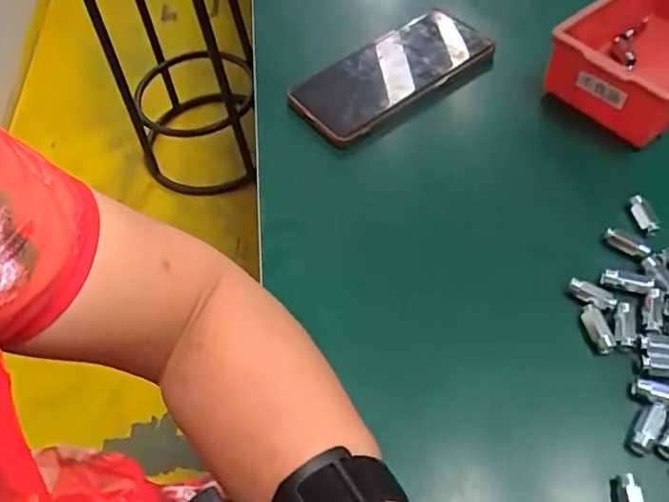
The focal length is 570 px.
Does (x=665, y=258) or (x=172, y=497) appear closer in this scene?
(x=665, y=258)

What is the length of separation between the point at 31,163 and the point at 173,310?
0.295ft

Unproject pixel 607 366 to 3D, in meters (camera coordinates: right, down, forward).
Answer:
(0.290, 0.122, 0.608)

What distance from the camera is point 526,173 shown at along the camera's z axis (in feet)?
1.768

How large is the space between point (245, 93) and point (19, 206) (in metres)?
1.402

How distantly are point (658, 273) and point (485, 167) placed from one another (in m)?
0.227

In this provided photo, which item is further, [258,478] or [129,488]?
[129,488]

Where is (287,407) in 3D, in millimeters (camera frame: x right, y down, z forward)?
(-20, 68, 250)

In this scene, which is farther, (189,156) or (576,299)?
(189,156)

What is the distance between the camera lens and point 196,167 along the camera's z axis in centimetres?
164.9

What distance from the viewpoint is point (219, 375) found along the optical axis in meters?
0.264

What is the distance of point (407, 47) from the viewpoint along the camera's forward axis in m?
0.494

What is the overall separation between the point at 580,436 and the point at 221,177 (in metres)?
1.220

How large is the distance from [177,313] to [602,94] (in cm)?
34.6

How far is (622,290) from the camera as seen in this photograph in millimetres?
346

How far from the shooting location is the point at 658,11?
47.3 cm

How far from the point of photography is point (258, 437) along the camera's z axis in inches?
9.78

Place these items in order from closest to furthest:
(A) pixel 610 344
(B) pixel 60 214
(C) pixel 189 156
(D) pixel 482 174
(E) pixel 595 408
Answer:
(B) pixel 60 214, (A) pixel 610 344, (D) pixel 482 174, (E) pixel 595 408, (C) pixel 189 156

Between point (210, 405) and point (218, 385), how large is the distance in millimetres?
11

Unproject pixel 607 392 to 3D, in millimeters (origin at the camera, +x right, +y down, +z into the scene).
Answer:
(295, 153, 617)

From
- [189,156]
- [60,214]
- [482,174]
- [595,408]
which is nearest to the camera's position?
[60,214]

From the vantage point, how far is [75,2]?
184.1 centimetres

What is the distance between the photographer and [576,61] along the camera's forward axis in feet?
1.313
